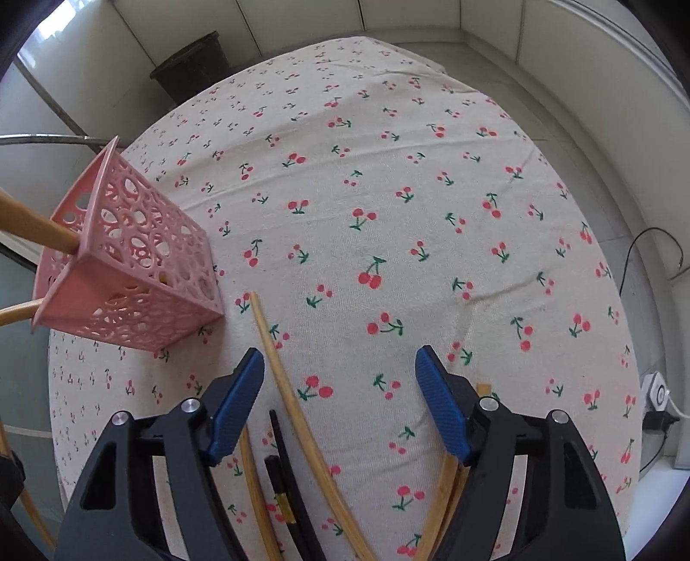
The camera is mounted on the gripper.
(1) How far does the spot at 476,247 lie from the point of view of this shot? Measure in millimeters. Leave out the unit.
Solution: 133
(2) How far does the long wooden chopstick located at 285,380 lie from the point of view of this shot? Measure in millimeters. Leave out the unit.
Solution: 128
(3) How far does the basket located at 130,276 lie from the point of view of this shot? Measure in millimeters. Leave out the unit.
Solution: 81
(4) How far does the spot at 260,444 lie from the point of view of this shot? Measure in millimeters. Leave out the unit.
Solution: 120
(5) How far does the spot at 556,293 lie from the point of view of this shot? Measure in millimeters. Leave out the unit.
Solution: 114
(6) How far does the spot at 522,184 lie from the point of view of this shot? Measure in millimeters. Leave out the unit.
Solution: 140
